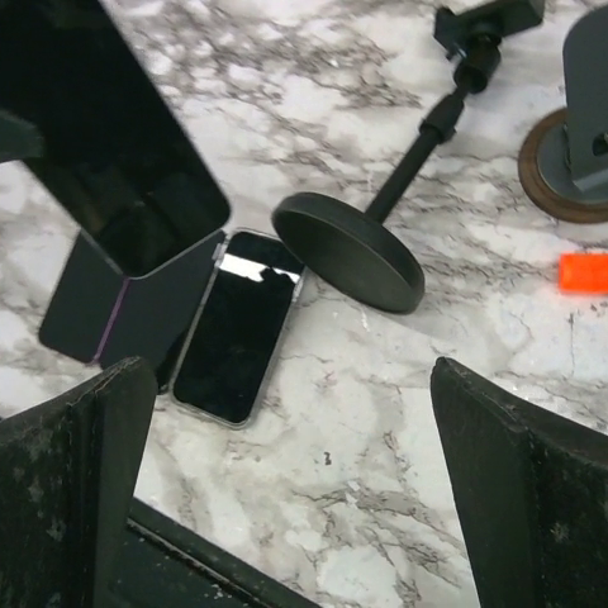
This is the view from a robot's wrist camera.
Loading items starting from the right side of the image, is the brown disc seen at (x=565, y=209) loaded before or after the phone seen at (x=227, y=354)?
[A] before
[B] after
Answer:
A
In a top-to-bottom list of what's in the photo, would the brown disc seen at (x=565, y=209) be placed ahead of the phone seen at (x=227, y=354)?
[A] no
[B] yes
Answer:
B
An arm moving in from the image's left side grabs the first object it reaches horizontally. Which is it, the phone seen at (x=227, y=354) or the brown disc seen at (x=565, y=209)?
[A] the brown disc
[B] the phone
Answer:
B
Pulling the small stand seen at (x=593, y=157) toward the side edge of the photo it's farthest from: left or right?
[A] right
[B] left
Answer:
B
